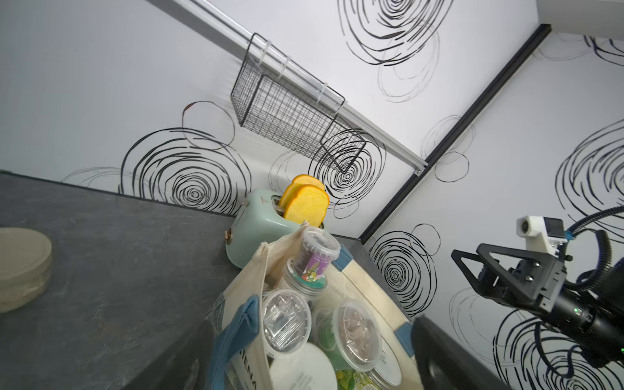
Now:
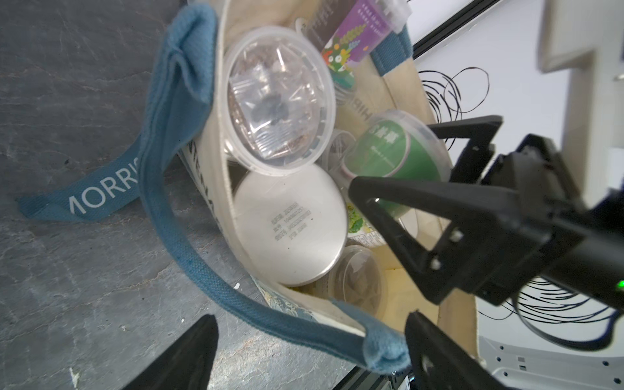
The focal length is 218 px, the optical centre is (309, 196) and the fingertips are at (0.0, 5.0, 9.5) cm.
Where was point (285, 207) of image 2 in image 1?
[296, 377]
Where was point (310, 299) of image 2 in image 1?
out of view
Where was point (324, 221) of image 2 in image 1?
[321, 382]
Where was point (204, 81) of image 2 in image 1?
[255, 323]
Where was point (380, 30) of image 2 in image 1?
[327, 261]
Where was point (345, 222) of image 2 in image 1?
[336, 380]
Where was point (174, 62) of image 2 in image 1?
[243, 318]
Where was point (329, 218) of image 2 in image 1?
[324, 380]
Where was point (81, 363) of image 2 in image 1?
out of view
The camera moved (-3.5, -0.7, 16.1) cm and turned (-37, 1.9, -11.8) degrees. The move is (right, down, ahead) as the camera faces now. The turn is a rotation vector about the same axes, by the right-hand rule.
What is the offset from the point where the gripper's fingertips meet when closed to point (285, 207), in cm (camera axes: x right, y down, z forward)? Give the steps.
Same point in image 1: (296, 377)
Lens distortion: small, but non-square pixels can throw off triangulation
Depth: about 16.2 cm
Right of the camera = (x - centre x) * depth / focal length = (285 - 309) * 16.2 / 218 = -1.8 cm
Down from the camera = (y - centre y) * depth / focal length = (207 - 196) * 16.2 / 218 = 0.8 cm
Offset = (right, down, depth) - fingertips = (-1.8, 0.8, 16.2) - (0.0, 5.0, 9.5) = (-1.8, -4.2, 6.7) cm
Would closing now pinch that exact spot? no
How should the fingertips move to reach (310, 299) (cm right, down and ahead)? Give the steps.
Same point in image 1: out of view, so can't triangulate
Depth: about 12.2 cm
Right of the camera: about 0.0 cm
Down from the camera: about 5.4 cm
Offset = (right, down, depth) - fingertips = (0.0, 5.4, 12.2) - (0.0, 5.0, 9.5) = (0.0, 0.4, 2.7) cm
Would closing now pinch that exact spot? no
